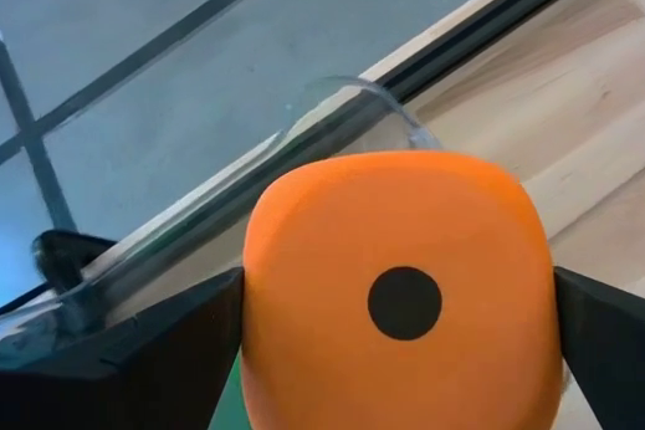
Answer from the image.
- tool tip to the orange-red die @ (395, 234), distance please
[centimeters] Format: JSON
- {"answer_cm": 1.9}
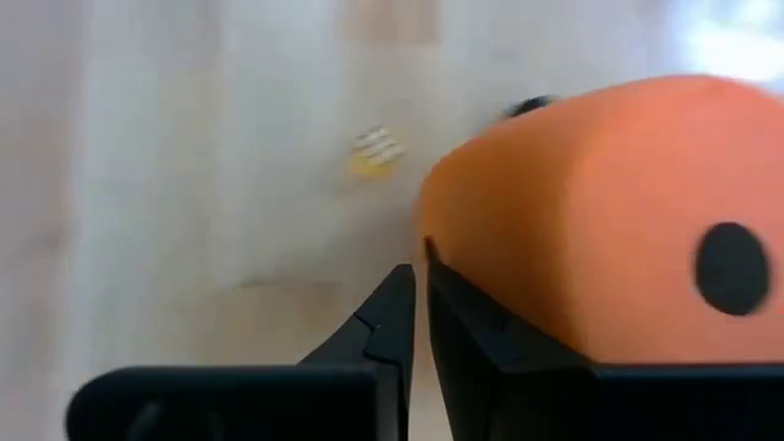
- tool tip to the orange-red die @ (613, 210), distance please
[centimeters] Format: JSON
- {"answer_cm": 5.4}
